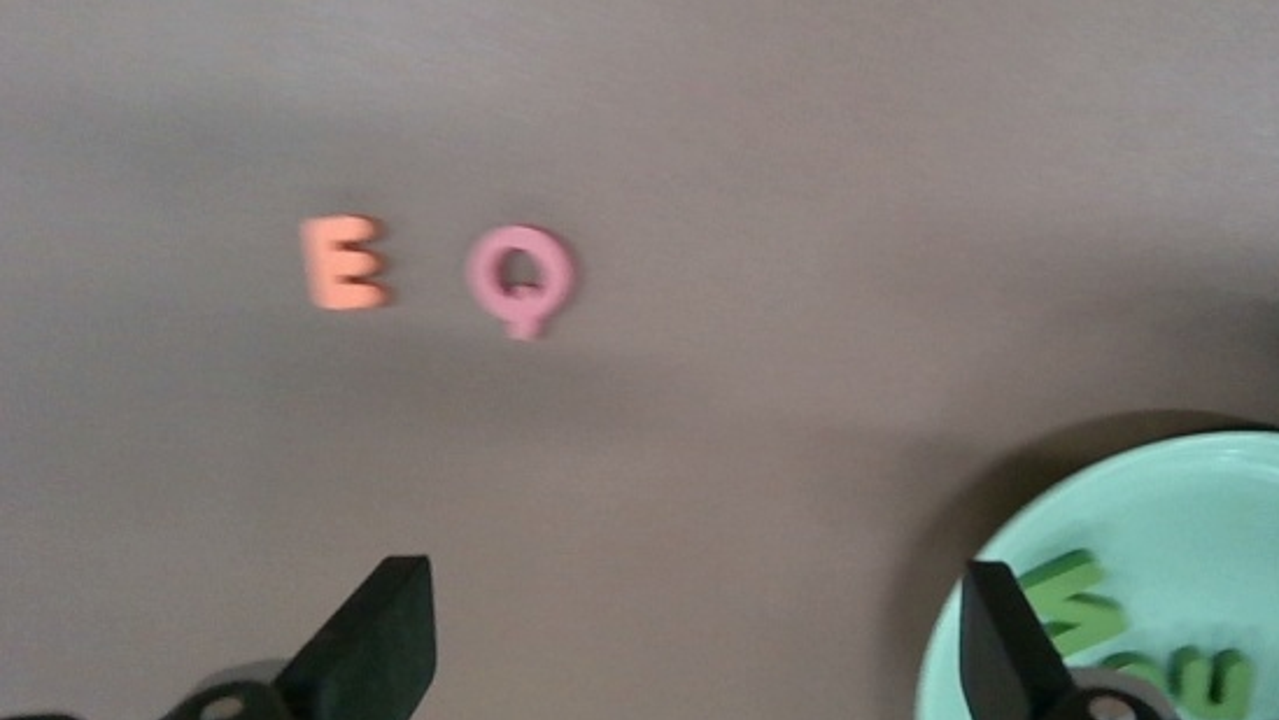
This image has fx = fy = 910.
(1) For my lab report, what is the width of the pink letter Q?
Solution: about 1.4 in
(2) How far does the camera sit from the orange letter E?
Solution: about 12.2 in
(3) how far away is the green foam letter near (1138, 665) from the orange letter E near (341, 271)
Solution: about 12.2 in
